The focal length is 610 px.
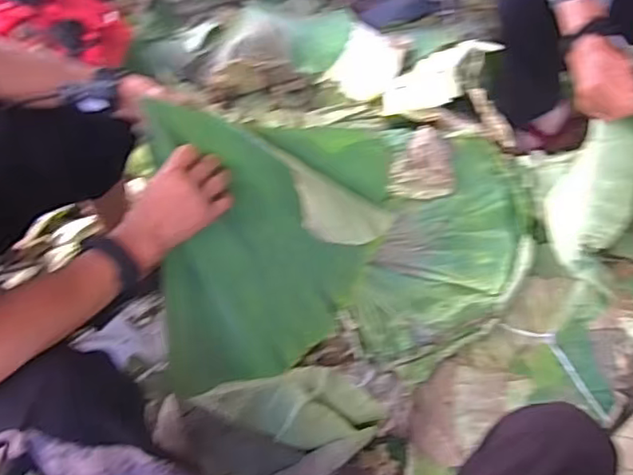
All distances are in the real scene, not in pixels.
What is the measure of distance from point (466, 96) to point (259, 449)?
80.0 cm

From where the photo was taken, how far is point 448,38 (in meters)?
1.348

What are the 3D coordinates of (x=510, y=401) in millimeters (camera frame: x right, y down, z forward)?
(290, 245, 879)

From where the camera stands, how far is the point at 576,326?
36.76 inches

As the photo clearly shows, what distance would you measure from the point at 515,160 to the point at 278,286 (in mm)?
574

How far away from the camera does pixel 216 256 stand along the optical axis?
2.445 ft

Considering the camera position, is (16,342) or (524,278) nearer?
(16,342)

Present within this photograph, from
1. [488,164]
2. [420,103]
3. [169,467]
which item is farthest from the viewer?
[420,103]

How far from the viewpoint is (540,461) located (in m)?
0.467

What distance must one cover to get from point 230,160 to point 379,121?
58.3cm

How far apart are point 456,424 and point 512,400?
0.296 ft

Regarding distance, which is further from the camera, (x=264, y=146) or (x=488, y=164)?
(x=488, y=164)

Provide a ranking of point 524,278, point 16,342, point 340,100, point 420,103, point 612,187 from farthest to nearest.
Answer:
point 340,100, point 420,103, point 524,278, point 612,187, point 16,342

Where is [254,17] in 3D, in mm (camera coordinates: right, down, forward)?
(-149, -535, 1510)

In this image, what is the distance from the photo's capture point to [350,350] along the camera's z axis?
0.995 m

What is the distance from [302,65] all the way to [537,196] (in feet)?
2.255

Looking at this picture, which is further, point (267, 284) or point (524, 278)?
point (524, 278)

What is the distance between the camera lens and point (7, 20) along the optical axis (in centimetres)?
129.4

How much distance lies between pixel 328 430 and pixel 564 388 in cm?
36.5

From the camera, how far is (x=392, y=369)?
937 mm

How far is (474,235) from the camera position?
102.5cm

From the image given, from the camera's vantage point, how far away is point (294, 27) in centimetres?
148.3

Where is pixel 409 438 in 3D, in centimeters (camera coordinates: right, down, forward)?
(14.0, 30.4, 89.8)
